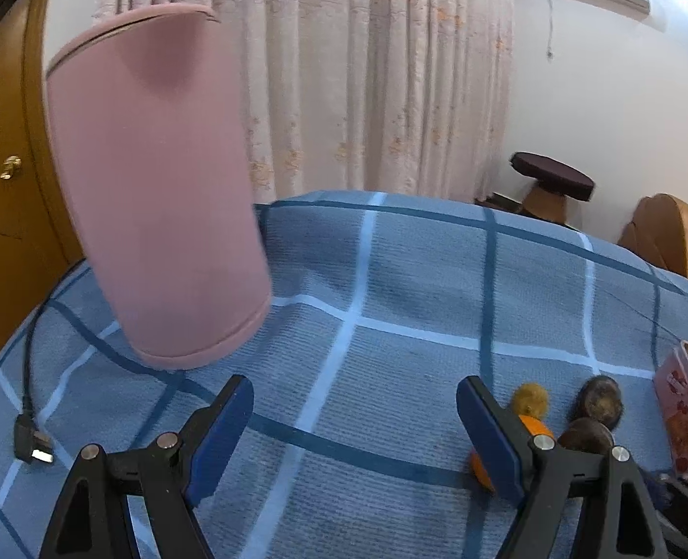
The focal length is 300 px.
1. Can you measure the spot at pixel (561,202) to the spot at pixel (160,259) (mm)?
2152 mm
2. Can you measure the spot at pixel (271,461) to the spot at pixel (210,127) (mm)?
185 mm
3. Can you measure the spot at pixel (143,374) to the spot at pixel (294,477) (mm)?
136 mm
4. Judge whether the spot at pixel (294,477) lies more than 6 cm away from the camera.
yep
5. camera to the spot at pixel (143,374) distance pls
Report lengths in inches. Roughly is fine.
7 in
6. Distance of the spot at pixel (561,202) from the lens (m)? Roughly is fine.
1.57 m
